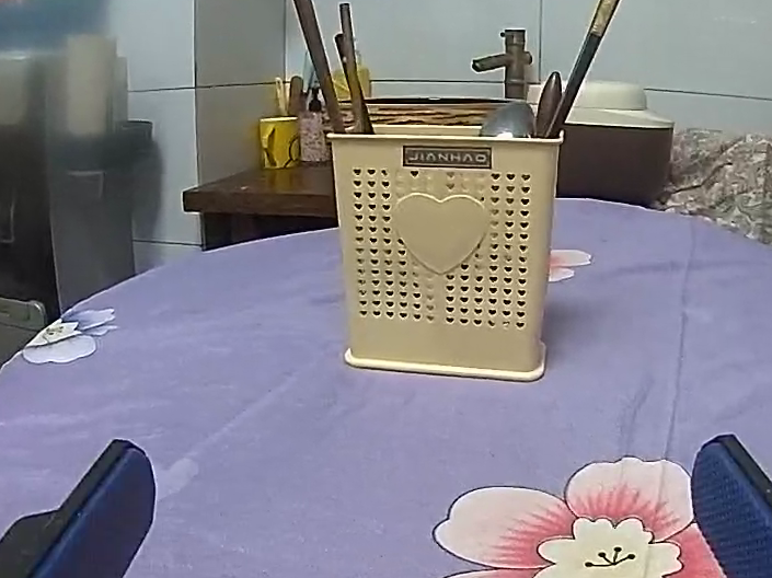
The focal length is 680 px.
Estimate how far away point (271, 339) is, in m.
0.48
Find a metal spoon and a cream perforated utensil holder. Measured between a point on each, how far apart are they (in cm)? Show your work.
Metal spoon: at (509, 116), depth ~ 44.6 cm
Cream perforated utensil holder: at (447, 258), depth ~ 41.1 cm
Gap across the image ~ 10.5 cm
Depth gap = 44.6 - 41.1 = 3.5 cm
Distance = sqrt(gap across the image**2 + depth gap**2) = sqrt(10.5**2 + 3.5**2) = 11.1 cm
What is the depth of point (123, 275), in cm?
123.2
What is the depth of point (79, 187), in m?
1.02
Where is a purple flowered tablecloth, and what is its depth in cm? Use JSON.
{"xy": [421, 477], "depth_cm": 32.0}
